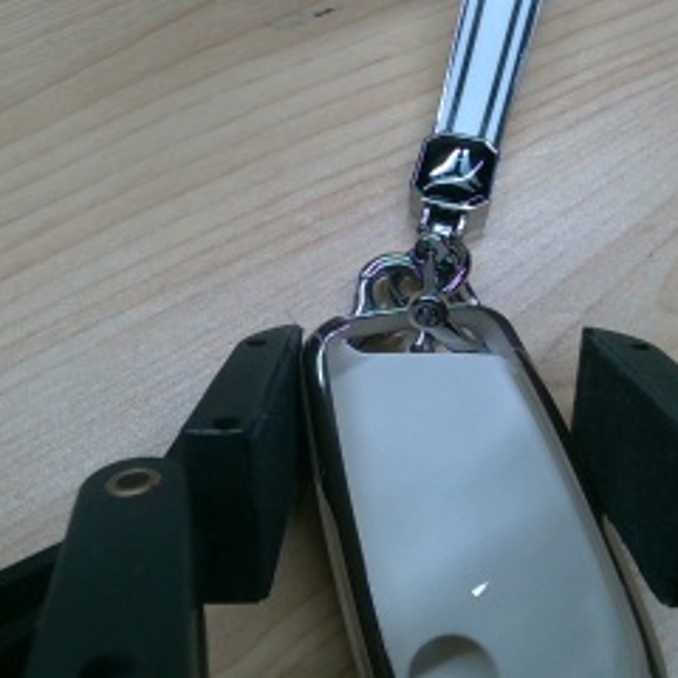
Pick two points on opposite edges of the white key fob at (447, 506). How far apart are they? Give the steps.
Physical span ≈ 3.2 cm
Endpoints: (329, 533), (574, 479)
Span in pixels = √((574 - 329)² + (533 - 479)²) = 251 px
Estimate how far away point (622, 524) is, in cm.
8.0
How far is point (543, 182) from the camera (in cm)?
13.3
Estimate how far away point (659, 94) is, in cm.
14.2
